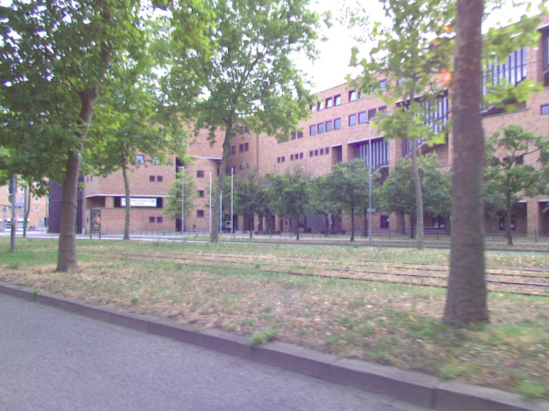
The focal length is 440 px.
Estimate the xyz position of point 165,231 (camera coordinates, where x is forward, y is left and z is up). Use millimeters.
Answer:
(74358, 17935, -4211)

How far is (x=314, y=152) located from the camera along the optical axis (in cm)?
6629

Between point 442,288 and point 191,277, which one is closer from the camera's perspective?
point 442,288

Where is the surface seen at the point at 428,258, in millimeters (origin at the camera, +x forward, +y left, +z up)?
(15134, -5370, -1804)

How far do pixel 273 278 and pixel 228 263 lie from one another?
5.71 m

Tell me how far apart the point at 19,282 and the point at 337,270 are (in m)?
8.09

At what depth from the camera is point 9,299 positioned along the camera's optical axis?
31.3 ft

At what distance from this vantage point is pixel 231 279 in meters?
10.1

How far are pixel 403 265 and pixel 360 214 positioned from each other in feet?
91.9

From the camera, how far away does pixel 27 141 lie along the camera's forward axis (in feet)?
38.3

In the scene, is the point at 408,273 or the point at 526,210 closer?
the point at 408,273

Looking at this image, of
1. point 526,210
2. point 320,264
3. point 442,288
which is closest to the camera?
point 442,288

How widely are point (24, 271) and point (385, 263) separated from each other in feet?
36.8

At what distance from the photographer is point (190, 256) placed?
20.1m

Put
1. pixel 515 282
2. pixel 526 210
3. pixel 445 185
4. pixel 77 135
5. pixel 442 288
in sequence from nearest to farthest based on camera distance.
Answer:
pixel 442 288 → pixel 515 282 → pixel 77 135 → pixel 445 185 → pixel 526 210

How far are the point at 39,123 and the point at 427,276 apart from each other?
36.1 ft

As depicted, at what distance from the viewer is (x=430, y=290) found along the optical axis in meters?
8.61

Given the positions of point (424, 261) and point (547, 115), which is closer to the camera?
point (424, 261)

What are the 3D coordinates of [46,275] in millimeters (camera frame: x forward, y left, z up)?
(12255, 6114, -1843)

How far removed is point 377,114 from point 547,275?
805 centimetres

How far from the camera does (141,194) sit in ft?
241

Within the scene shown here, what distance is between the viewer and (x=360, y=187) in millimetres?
31787

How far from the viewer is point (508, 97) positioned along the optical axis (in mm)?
5105
